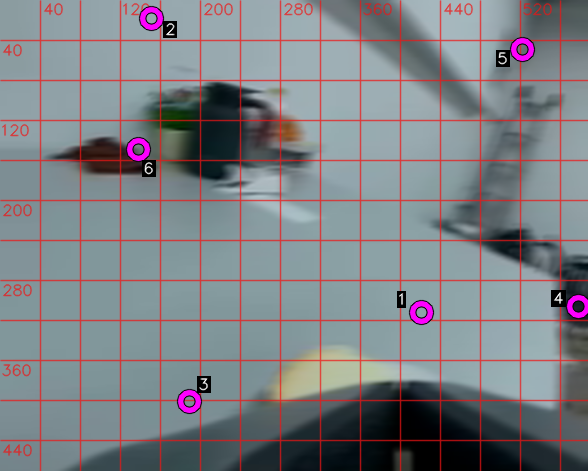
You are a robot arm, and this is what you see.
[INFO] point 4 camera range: 85.9in
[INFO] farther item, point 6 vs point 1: Point 6
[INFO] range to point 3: 9.3in
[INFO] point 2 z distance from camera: 28.5in
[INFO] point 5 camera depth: 102.0in
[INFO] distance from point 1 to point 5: 144.2in
